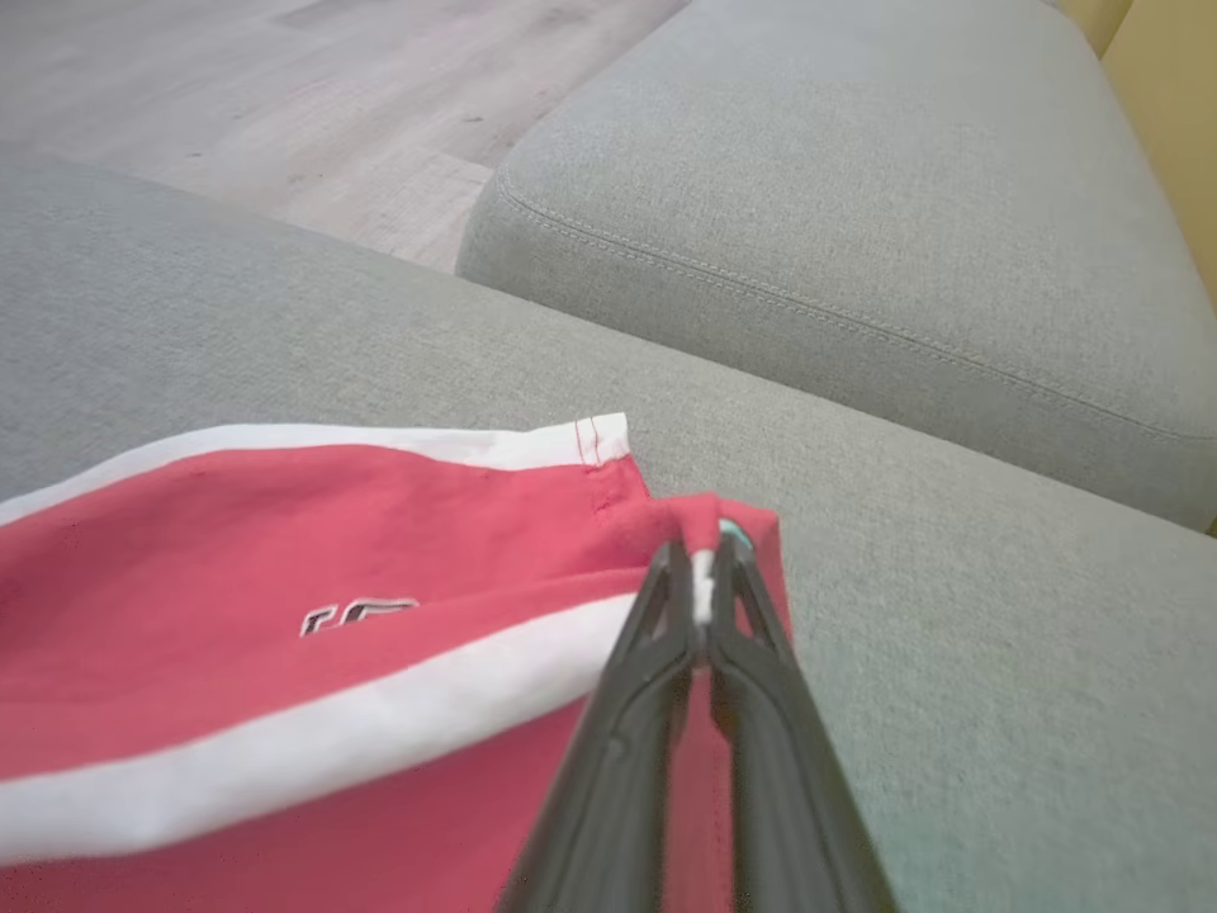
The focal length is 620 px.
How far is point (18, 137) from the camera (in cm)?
90.6
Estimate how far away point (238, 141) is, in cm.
101.5
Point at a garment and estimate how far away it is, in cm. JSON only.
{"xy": [148, 638], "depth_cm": 14.0}
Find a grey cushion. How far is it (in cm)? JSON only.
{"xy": [836, 198], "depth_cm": 41.8}
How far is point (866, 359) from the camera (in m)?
0.388
